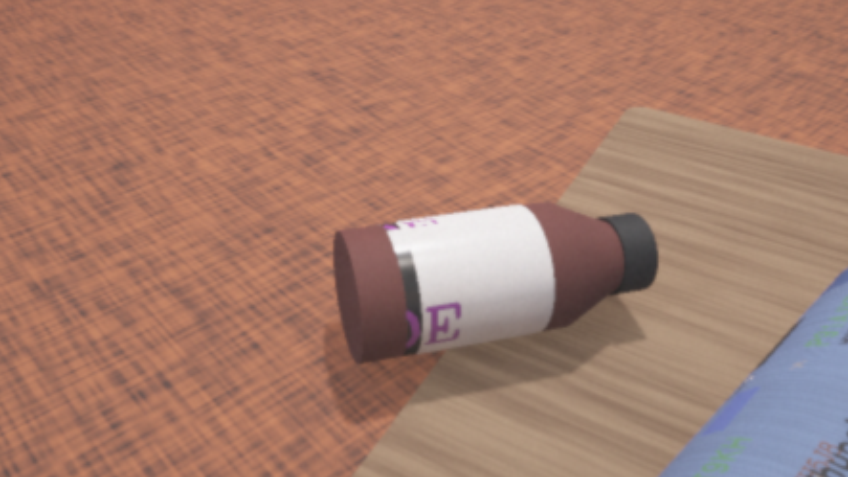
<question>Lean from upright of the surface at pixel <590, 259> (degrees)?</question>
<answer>36</answer>
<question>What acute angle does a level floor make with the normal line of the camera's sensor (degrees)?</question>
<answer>36</answer>
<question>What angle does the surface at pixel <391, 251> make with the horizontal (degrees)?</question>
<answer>16</answer>
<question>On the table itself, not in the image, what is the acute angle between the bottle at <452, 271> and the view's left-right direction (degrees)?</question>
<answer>17</answer>
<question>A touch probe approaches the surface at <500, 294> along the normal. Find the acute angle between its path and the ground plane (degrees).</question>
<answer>24</answer>
